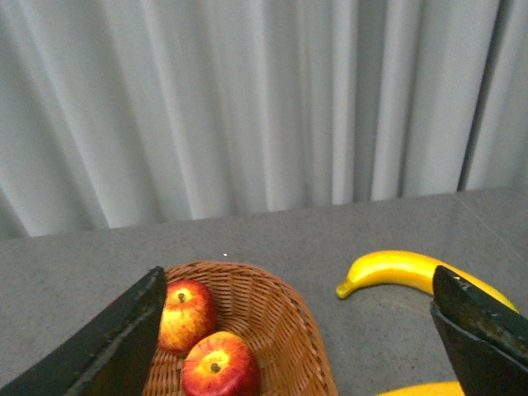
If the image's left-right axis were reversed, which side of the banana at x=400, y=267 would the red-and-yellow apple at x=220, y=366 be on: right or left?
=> right
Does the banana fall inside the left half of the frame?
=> no
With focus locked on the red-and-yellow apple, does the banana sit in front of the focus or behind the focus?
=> behind the focus
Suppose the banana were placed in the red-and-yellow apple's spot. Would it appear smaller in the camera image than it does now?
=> no
